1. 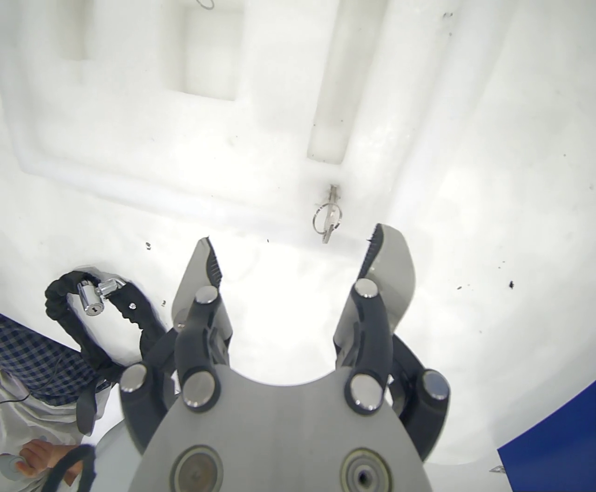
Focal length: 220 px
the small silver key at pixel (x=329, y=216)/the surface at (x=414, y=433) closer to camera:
The surface at (x=414, y=433)
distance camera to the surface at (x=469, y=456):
322 millimeters
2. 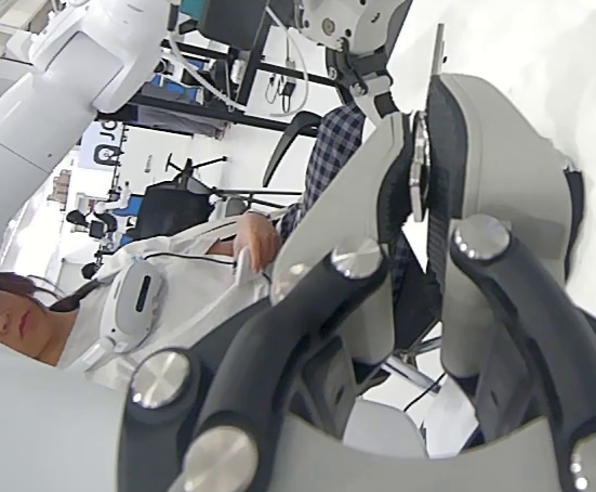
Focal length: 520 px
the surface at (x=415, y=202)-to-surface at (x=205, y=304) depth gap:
894 millimeters
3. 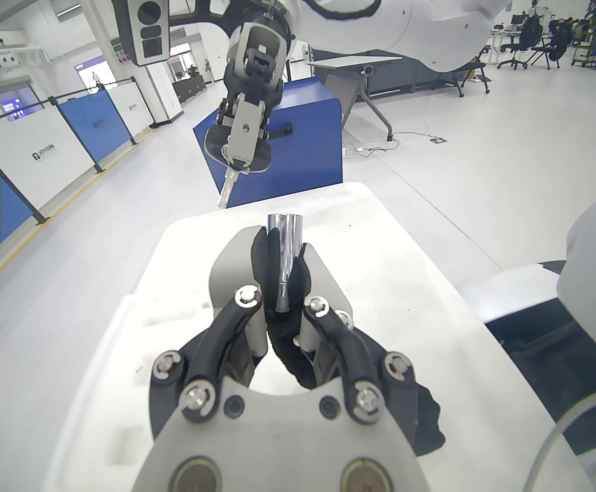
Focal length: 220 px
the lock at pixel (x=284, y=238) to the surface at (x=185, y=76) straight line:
8002 millimeters
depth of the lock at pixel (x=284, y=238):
115 millimeters
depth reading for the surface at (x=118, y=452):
233 millimeters
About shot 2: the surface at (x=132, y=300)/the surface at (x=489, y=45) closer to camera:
The surface at (x=489, y=45)
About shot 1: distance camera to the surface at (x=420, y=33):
99 millimeters
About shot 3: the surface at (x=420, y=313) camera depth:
329 millimeters
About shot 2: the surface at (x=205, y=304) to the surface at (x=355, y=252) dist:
940 millimeters
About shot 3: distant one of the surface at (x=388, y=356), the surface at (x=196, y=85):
The surface at (x=196, y=85)
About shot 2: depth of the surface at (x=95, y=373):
979 millimeters
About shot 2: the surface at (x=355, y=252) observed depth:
90 millimeters
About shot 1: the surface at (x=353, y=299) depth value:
83 millimeters
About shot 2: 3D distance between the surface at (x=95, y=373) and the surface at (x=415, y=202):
946 millimeters
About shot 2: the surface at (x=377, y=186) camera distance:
105 millimeters
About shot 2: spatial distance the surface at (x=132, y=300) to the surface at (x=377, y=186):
919 millimeters
